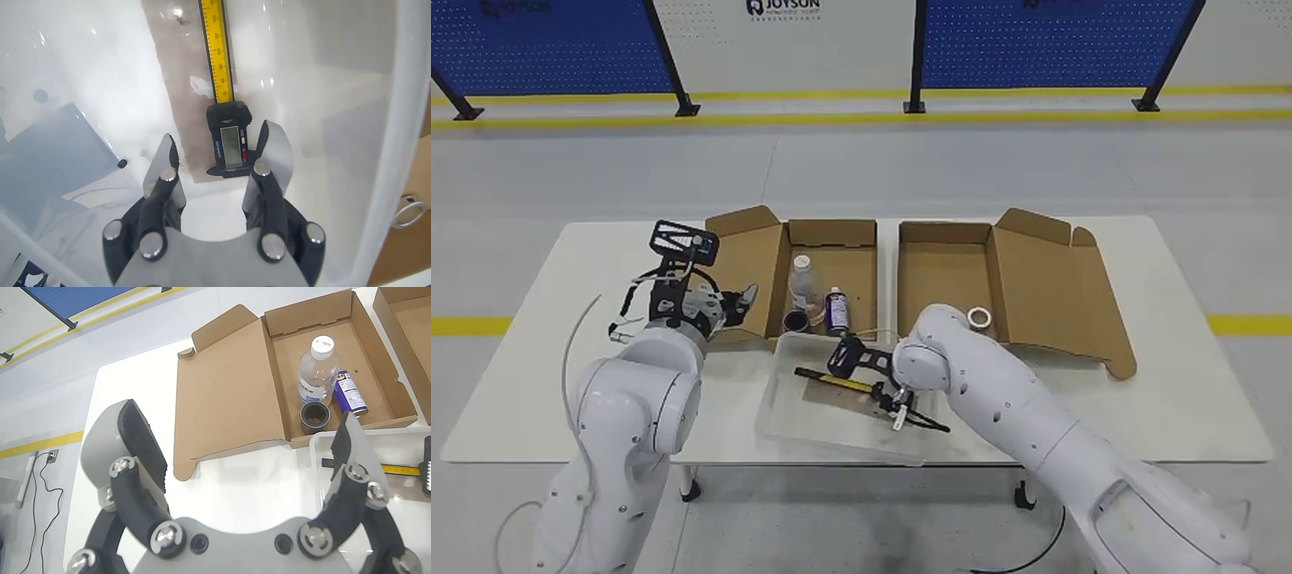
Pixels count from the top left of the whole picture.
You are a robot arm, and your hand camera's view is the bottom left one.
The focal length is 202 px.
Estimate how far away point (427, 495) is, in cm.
20.0
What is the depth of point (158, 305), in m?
2.22
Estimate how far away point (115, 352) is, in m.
2.08
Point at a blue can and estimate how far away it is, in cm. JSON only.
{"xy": [350, 392], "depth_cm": 37.5}
